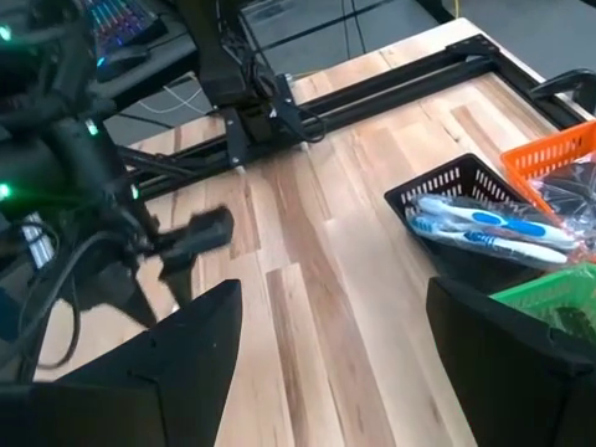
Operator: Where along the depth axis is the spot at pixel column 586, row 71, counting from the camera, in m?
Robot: 0.495 meters
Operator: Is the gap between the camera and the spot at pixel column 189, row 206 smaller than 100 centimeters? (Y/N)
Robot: Y
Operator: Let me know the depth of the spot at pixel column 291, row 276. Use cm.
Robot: 48.3 centimeters
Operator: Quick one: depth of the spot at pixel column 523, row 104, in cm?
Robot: 54.9 centimeters
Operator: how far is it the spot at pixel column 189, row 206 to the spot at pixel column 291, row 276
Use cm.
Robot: 23.0 centimeters
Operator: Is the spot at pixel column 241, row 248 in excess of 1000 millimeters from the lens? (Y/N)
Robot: N
